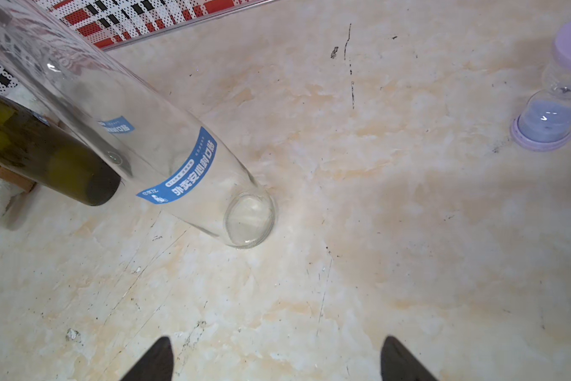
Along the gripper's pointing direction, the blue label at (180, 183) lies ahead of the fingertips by 131 mm.
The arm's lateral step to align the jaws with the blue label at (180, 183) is 70 mm to the left.
